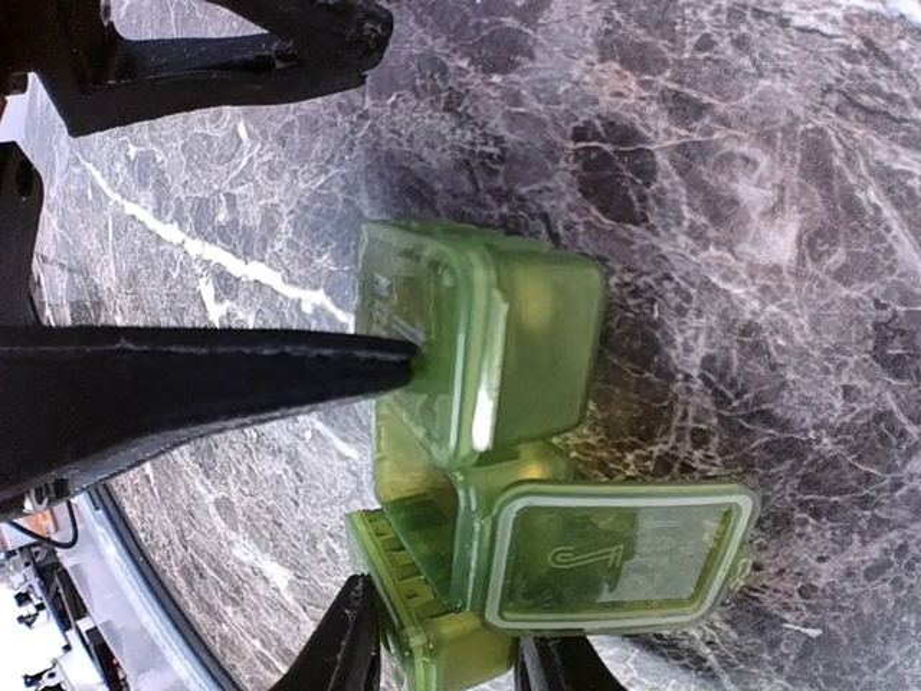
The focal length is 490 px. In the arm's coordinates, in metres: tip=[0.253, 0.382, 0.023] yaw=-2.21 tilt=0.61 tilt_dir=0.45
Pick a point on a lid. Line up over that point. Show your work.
Lid: pixel (593, 557)
Spot straight below the gripper: (481, 564)
Offset right in the picture ≈ 0.031 m
Offset up in the picture ≈ 0.027 m
Picture right, in the arm's axes = (cos(yaw), sin(yaw)) = (cos(-2.21), sin(-2.21)) = (-0.597, -0.803)
Picture up, in the arm's axes = (-sin(yaw), cos(yaw)) = (0.803, -0.597)
Move = offset right · picture right + offset up · picture up = 0.031 · (-0.597, -0.803) + 0.027 · (0.803, -0.597) = (0.003, -0.041) m
New position = tip + move = (0.253, 0.382) + (0.003, -0.041) = (0.256, 0.341) m
Length of the move = √(0.003² + (-0.041)²) = 0.041 m
Already lined up (within 0.02 m)? 0.041 ≥ 0.02, so no
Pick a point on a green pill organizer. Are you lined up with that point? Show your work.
Green pill organizer: pixel (500, 310)
Spot straight below the gripper: (481, 564)
Offset right in the picture ≈ 0.018 m
Offset up in the picture ≈ 0.061 m
Picture right, in the arm's axes = (cos(yaw), sin(yaw)) = (cos(-2.21), sin(-2.21)) = (-0.597, -0.803)
Picture up, in the arm's axes = (-sin(yaw), cos(yaw)) = (0.803, -0.597)
Move = offset right · picture right + offset up · picture up = 0.018 · (-0.597, -0.803) + 0.061 · (0.803, -0.597) = (0.038, -0.051) m
New position = tip + move = (0.253, 0.382) + (0.038, -0.051) = (0.291, 0.331) m
Length of the move = √(0.038² + (-0.051)²) = 0.064 m
Lined up (within 0.02 m)? 0.064 ≥ 0.02, so no
